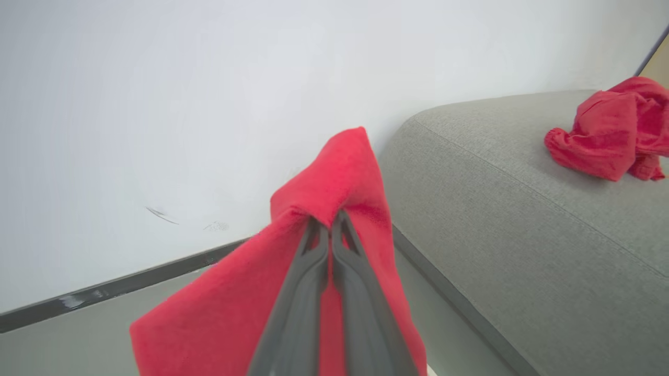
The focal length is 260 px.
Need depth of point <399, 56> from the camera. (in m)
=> 0.459 metres.
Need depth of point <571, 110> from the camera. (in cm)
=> 50.4 centimetres.
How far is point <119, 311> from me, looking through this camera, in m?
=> 0.431 metres.
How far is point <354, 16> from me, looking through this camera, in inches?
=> 14.9 inches.
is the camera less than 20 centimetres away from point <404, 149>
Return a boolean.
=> False
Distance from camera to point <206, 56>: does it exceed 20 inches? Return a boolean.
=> False
